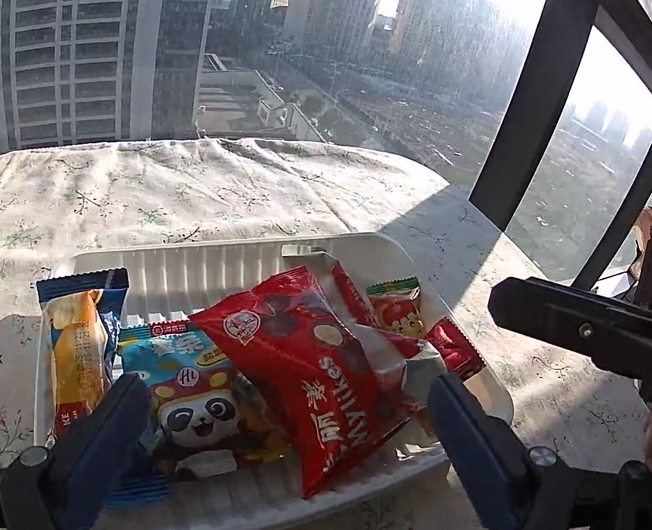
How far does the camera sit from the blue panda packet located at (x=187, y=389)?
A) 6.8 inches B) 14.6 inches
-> A
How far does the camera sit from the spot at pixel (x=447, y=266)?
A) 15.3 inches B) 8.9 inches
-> A
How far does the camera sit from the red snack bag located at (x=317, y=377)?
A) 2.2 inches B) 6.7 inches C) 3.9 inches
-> B
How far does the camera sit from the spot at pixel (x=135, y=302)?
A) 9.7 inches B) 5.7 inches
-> A
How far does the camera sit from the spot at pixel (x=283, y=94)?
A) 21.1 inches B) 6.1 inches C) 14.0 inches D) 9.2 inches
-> A
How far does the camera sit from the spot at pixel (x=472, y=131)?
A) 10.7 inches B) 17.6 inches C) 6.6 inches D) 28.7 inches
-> D
